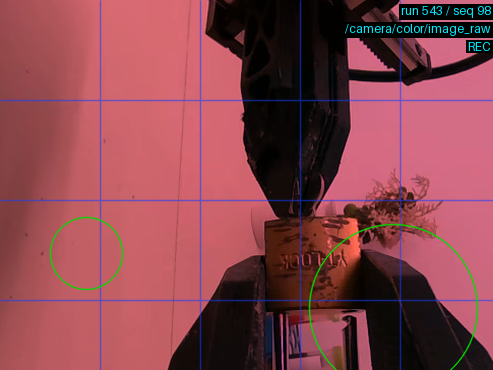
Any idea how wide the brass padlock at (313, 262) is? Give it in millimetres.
23 mm
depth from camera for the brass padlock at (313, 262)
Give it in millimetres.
96 mm
